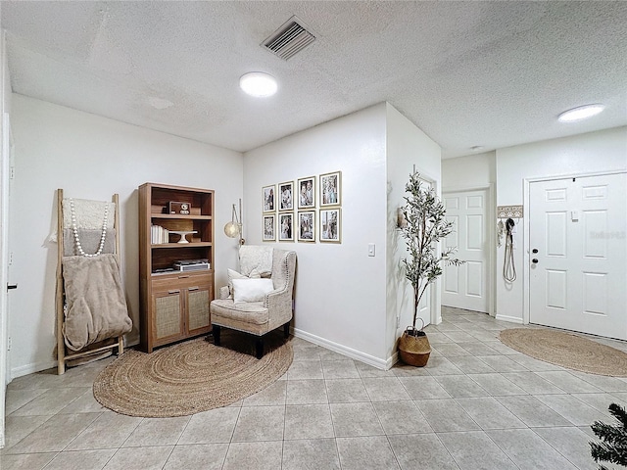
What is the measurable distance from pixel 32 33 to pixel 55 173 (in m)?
1.37

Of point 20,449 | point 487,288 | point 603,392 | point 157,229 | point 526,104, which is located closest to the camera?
point 20,449

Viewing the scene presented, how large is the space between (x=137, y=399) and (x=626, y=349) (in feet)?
16.1

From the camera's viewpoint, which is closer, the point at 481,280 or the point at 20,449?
the point at 20,449

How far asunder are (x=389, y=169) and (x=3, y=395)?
333 cm

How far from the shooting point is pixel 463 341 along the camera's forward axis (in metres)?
3.24

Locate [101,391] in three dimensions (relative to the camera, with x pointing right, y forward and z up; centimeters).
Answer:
(-173, 221, -128)

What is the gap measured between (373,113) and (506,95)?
1174 mm

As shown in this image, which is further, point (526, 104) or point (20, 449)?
point (526, 104)

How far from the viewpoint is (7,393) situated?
2170 mm

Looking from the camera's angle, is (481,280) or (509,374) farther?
(481,280)

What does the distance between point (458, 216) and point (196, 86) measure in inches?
167

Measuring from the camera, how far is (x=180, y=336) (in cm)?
316

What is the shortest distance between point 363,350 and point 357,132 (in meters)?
2.23

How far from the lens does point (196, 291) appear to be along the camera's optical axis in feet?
10.9

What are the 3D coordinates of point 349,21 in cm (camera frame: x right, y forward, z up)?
(21, 161, 127)

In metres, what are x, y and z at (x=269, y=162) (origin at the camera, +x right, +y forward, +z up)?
(-0.61, 3.80, 1.02)

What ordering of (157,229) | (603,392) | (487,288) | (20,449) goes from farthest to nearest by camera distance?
(487,288)
(157,229)
(603,392)
(20,449)

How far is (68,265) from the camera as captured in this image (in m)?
2.56

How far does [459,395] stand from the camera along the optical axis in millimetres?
2166

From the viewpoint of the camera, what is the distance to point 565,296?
11.8ft

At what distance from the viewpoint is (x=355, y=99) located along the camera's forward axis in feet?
8.39

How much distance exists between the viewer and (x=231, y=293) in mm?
3328
